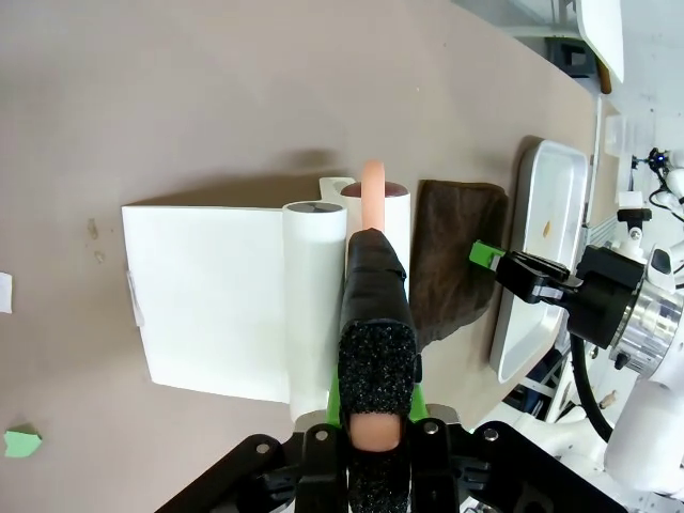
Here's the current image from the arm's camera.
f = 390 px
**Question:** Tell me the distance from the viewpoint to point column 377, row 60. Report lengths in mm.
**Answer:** Depth: 254 mm.

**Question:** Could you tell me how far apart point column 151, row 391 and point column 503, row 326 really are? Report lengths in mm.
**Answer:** Roughly 456 mm in a straight line.

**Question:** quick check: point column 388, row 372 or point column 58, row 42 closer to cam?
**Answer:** It's point column 388, row 372.

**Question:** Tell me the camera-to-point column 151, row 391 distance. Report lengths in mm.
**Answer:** Roughly 203 mm.

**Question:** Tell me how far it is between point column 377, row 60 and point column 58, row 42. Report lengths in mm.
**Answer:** It's about 209 mm.

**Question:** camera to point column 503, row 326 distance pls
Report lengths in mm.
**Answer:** That's 507 mm.

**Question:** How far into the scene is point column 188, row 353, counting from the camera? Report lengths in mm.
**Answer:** 189 mm from the camera.

